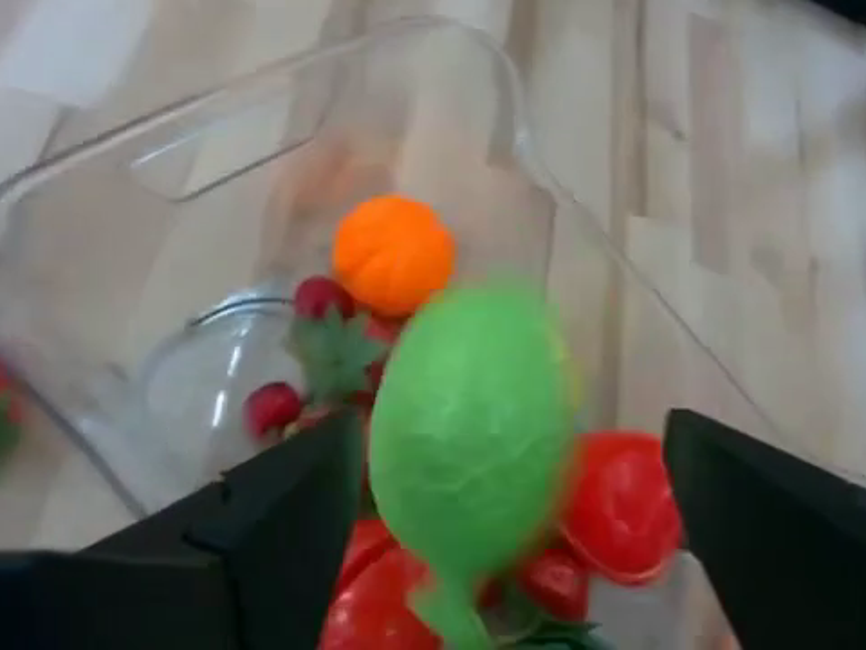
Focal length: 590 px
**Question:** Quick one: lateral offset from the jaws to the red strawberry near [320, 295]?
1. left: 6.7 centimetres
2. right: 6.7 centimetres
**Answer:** 1. left: 6.7 centimetres

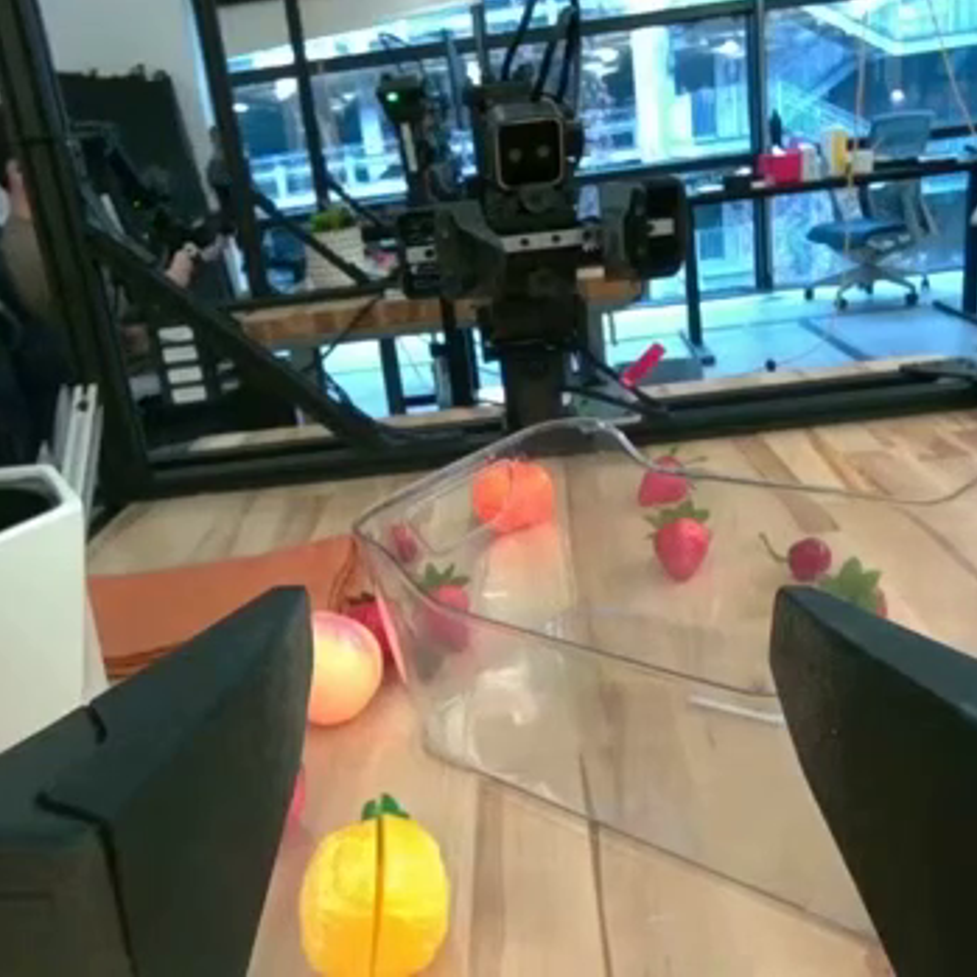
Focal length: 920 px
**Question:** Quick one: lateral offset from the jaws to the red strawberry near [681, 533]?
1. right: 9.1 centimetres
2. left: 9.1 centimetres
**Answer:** 1. right: 9.1 centimetres

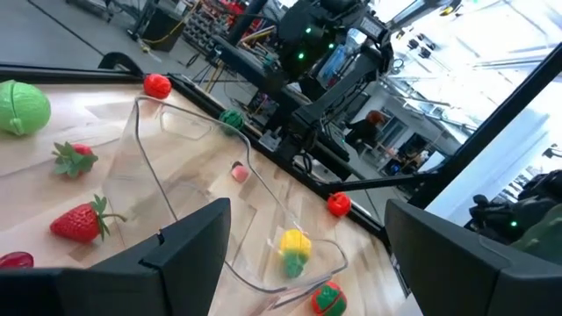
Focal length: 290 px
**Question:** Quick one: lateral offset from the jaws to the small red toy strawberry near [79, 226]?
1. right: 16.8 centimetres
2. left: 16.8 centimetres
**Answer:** 2. left: 16.8 centimetres

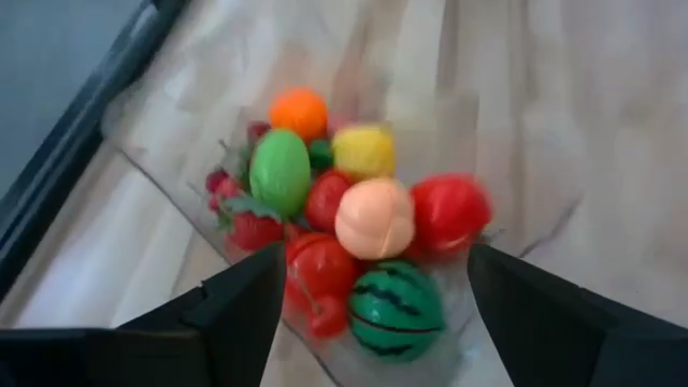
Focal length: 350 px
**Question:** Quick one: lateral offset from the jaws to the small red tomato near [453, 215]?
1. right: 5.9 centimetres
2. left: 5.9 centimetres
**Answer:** 1. right: 5.9 centimetres

